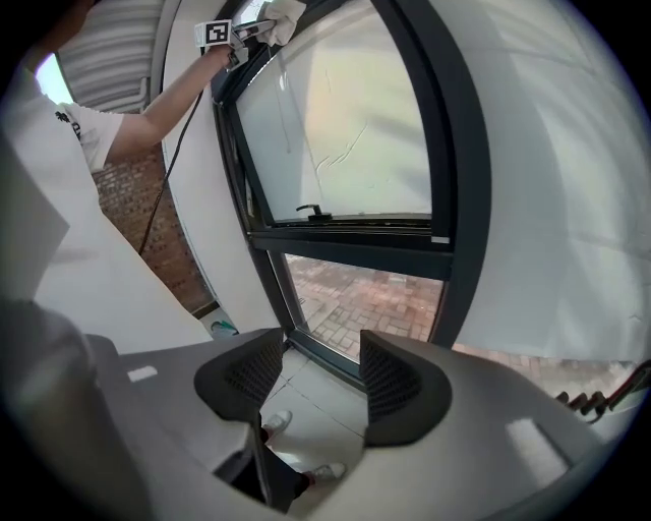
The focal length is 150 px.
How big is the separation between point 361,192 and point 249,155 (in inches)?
23.89

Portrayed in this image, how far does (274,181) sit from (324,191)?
0.29m

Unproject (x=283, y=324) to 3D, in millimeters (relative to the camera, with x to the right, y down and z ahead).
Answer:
(-280, 465, 1009)

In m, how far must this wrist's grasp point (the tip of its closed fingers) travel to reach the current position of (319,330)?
1.34

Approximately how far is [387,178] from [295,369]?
1.19m

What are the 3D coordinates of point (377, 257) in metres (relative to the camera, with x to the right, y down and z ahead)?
(0.134, 0.001, 0.367)

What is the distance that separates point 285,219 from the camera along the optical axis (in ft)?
2.42

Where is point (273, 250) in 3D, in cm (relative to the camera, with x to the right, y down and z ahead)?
(-22.5, -3.0, 67.0)

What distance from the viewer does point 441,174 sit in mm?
197

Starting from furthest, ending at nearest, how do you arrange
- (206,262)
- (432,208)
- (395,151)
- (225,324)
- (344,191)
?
(225,324)
(206,262)
(344,191)
(395,151)
(432,208)

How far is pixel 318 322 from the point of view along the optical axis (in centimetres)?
138.5

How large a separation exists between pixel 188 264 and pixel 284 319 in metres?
1.35

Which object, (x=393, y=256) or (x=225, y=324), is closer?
(x=393, y=256)

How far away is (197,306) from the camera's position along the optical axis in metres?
1.52

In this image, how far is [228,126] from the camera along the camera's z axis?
0.54 metres

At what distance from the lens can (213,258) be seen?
673 millimetres

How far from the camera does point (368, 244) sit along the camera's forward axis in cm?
37.2

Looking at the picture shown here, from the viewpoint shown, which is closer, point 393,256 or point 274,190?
point 393,256

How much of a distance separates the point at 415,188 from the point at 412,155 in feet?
0.29

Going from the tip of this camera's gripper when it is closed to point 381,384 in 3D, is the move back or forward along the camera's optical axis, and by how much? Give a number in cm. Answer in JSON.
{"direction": "back", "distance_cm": 4.0}

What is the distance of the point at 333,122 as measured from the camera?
38.0 cm

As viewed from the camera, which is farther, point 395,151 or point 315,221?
point 315,221

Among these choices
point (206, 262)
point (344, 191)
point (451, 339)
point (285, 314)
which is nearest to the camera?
point (451, 339)

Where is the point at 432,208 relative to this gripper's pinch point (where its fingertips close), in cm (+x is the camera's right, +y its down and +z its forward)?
(19.9, -14.0, 12.4)

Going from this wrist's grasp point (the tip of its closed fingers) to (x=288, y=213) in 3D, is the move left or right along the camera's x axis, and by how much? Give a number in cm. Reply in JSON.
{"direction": "left", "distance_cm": 15.8}

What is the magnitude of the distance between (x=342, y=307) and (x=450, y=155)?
58.93 inches

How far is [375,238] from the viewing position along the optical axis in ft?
1.16
